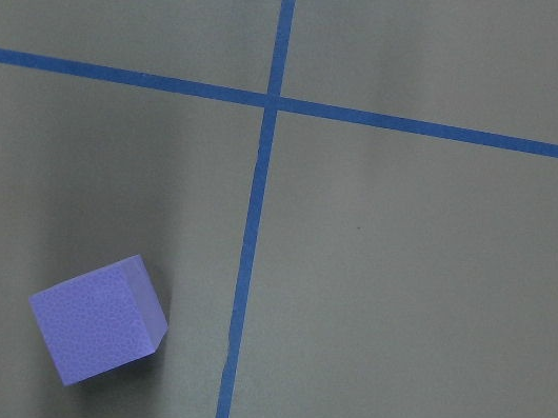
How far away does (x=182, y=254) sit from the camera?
36.7 centimetres

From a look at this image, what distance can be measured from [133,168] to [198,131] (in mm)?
56

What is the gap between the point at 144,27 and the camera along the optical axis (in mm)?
359

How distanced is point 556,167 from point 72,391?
1.361ft

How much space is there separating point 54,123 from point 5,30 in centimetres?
7.4

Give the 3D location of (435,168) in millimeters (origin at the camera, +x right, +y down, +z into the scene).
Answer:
(122, -31, 379)

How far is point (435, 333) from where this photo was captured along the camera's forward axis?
384 millimetres

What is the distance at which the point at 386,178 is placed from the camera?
377 mm

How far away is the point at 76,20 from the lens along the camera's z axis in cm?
35.5

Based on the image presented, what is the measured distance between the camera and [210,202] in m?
0.367

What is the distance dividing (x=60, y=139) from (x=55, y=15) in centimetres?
8.9

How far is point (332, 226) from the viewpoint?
0.375m

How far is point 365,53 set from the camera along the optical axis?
37.2 centimetres

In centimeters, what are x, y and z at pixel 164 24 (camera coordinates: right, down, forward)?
(-8.4, -13.6, 36.0)

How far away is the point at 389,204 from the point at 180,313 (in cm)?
18.1

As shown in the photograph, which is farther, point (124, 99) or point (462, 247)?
point (462, 247)

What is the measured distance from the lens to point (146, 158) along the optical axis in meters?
0.362

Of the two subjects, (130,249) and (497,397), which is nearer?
(130,249)

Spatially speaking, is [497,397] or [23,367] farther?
[497,397]

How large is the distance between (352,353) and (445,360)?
7.7 cm

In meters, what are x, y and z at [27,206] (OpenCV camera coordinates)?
(-0.184, -0.002, 0.357)
